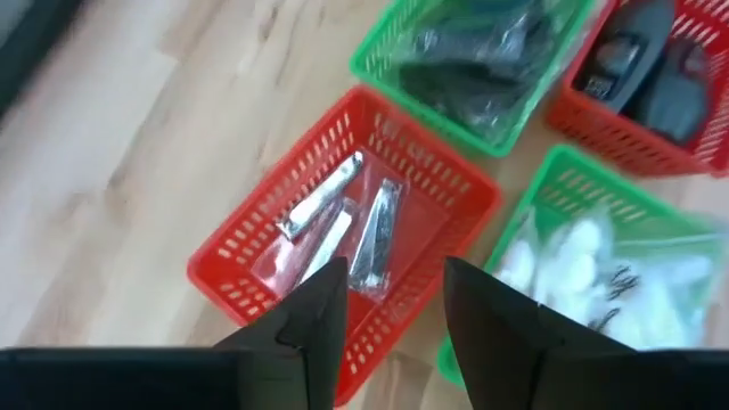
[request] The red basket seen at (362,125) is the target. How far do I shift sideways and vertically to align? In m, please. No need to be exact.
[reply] 0.01 m to the left; 0.02 m up.
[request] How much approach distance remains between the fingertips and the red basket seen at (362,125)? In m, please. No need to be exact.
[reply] 0.16 m.
